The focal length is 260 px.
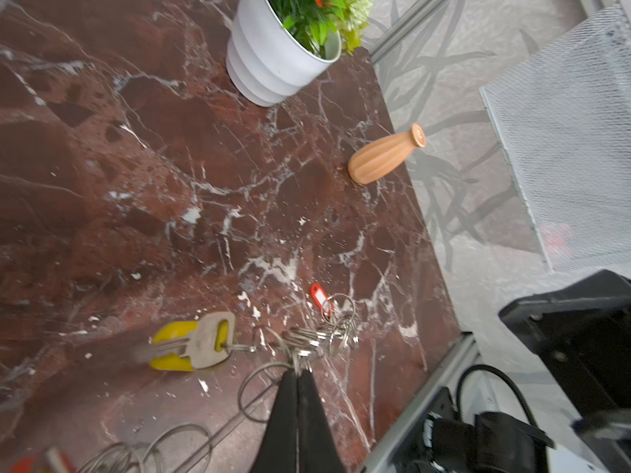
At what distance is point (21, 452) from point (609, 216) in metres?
0.787

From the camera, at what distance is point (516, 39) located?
564mm

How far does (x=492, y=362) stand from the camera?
670mm

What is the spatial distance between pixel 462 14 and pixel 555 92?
26.3 cm

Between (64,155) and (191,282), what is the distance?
14.8 cm

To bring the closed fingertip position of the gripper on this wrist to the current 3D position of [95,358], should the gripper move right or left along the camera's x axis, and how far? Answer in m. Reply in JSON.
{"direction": "left", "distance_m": 0.164}

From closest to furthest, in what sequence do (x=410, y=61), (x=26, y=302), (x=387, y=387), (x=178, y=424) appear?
(x=26, y=302) → (x=178, y=424) → (x=387, y=387) → (x=410, y=61)

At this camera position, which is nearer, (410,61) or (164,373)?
(164,373)

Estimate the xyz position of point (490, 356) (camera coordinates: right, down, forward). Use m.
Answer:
(0.418, 0.269, 0.671)

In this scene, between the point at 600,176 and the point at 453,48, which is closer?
the point at 600,176

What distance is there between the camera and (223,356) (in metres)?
0.259

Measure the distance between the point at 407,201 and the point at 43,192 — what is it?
619mm

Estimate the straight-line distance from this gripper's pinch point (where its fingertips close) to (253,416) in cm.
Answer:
21.9

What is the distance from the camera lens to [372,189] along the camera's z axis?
0.545 meters

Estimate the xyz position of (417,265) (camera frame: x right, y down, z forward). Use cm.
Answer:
(21.9, 5.9, 59.2)

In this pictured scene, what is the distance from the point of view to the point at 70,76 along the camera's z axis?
229 mm

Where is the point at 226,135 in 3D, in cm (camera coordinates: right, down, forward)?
(-11.4, -12.1, 33.2)

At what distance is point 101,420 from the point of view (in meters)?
0.189

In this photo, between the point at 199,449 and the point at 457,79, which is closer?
the point at 199,449

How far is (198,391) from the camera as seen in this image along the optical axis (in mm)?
239

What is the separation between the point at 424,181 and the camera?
715 millimetres

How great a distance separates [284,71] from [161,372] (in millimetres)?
325

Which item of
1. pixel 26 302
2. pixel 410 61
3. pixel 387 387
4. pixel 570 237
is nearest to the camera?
pixel 26 302

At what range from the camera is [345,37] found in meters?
0.396

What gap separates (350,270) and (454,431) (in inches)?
10.54

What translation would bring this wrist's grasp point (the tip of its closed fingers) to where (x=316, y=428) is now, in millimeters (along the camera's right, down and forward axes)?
(7, -5, -26)

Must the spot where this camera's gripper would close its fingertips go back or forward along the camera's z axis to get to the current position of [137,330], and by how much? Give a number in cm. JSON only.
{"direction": "forward", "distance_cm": 12.4}
